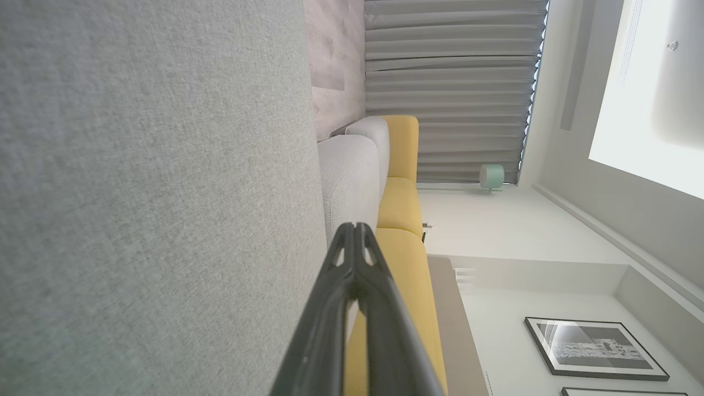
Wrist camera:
In the real scene, the spot at pixel [130, 266] and the spot at pixel [634, 176] are separated by 310.8 centimetres, point to point.
Comparing how far the spot at pixel [130, 266] and the spot at pixel [634, 176] are from the camera, the farther is the spot at pixel [634, 176].
The distance from the camera to the spot at pixel [606, 21] minus the distance to the spot at pixel [231, 367] comes out to 220.2 centimetres.
Seen from the camera, the spot at pixel [421, 291] lies at a depth of 120.5 centimetres.
The spot at pixel [304, 190] is at a depth of 30.3 centimetres.
The depth of the spot at pixel [241, 344] is 18.4 centimetres.
